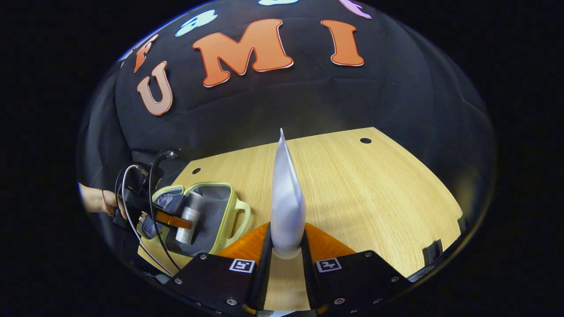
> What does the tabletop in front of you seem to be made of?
It seems to be made of light-coloured wood or a wood-look laminate.
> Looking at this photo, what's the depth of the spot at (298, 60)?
39.6 centimeters
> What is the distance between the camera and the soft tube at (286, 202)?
9.7 centimeters
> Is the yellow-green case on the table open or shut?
Open
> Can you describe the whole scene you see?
My gripper is over a light wood-look table, with a white object that tapers to a point between its fingers. To the left are a yellow-green case with things in it, some cables and part of a person's hand. Behind the table, colourful letters are fixed to a dark cloth backdrop.
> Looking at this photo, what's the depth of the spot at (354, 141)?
57.8 centimeters
